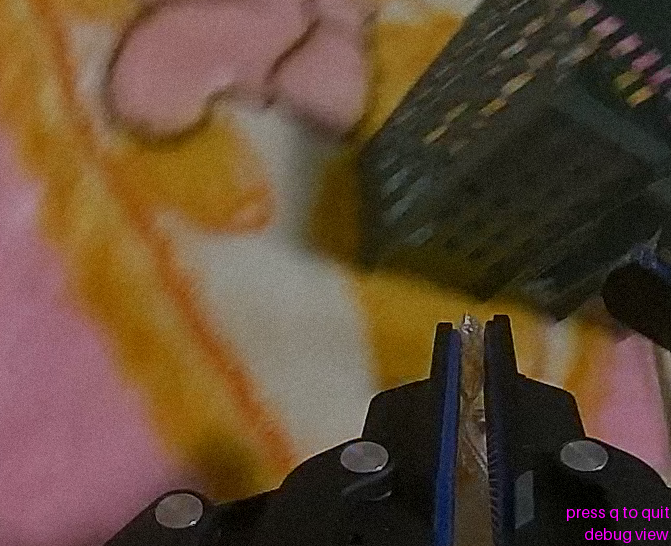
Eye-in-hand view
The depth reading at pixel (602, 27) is 21.5 centimeters.
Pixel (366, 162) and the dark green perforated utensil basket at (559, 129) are 10.5 centimeters apart.
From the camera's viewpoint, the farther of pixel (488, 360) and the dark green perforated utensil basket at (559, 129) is the dark green perforated utensil basket at (559, 129).
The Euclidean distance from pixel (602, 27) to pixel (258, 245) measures 16.7 centimeters.
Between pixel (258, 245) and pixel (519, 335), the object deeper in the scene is pixel (519, 335).
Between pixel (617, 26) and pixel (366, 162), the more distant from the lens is pixel (366, 162).
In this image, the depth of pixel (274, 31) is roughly 27.6 centimeters.
